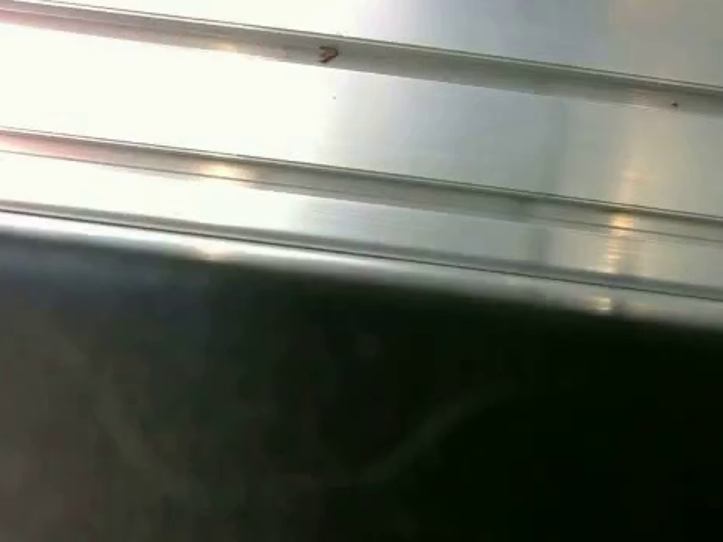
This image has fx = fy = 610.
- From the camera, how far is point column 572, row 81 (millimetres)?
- 194mm
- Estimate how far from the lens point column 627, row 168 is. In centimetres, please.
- 19.4cm
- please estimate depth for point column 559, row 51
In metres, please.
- 0.194m
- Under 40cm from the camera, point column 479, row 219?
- yes
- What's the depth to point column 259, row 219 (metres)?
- 0.199m
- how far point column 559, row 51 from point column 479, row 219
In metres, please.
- 0.058m
